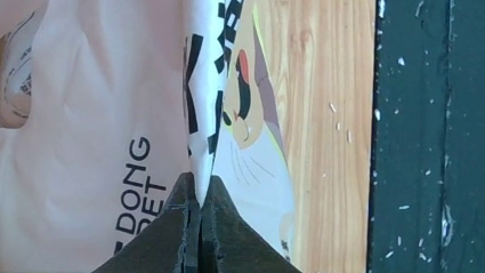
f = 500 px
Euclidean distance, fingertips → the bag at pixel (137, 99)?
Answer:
32 mm
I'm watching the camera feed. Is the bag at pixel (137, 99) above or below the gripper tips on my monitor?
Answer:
above
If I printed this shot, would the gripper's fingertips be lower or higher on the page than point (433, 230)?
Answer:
higher
